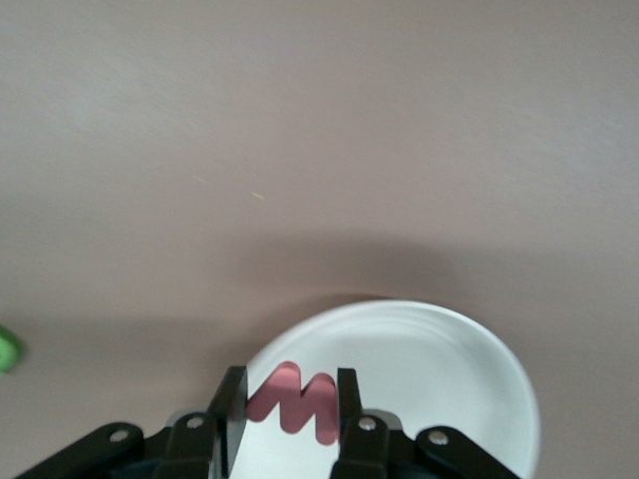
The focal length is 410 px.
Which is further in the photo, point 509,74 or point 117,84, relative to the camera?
point 509,74

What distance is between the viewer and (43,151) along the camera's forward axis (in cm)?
21.8

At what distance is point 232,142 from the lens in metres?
0.228

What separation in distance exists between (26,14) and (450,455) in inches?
10.62

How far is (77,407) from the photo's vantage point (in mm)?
243

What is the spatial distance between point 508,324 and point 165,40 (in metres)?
0.264

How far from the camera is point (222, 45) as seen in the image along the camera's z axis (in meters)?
0.219

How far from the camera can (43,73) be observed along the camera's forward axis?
0.697 feet

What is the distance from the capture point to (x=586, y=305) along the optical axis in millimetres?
266

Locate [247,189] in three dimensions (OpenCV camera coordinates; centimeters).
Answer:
(-4.1, -2.8, 23.2)

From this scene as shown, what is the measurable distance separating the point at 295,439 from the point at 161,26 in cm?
25.0

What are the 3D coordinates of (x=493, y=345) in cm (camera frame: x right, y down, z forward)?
(10.1, 6.2, 23.5)

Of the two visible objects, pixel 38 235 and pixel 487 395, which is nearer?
pixel 38 235

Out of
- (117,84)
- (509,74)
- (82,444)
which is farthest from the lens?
(509,74)

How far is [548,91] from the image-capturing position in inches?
9.48

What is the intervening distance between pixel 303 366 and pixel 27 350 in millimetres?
160

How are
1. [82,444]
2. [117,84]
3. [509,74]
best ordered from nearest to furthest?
1. [82,444]
2. [117,84]
3. [509,74]

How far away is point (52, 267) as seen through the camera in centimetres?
22.8

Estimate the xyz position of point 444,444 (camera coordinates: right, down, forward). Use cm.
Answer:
(3.2, 5.3, 10.4)

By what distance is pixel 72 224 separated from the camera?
0.226 meters

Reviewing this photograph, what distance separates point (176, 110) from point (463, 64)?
0.534 ft

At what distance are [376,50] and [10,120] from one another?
200 millimetres

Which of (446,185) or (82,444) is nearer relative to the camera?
(82,444)
